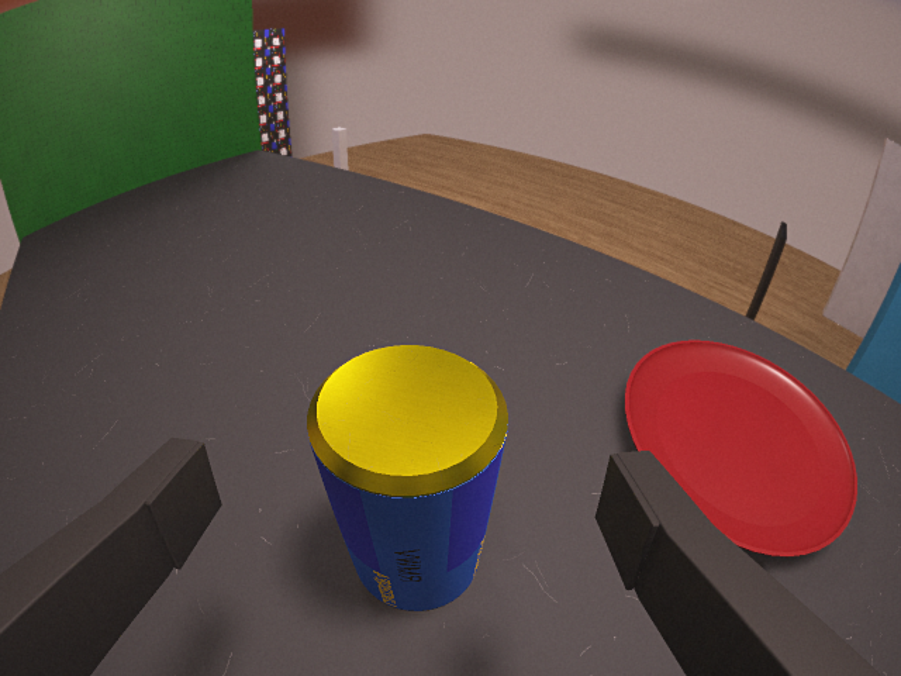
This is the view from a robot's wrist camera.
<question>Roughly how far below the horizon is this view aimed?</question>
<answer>37 degrees</answer>
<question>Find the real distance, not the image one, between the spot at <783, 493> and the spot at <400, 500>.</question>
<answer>28.3 cm</answer>
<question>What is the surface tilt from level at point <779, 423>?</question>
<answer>0 degrees</answer>
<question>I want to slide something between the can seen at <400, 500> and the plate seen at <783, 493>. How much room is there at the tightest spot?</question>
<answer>11.4 cm</answer>
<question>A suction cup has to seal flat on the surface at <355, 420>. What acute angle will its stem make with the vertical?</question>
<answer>0 degrees</answer>
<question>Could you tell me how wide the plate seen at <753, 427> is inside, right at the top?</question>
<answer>21.3 cm</answer>
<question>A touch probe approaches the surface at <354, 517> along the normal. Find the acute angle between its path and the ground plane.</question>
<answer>0 degrees</answer>
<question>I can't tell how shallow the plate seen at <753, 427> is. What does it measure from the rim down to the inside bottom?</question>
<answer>1.3 cm</answer>
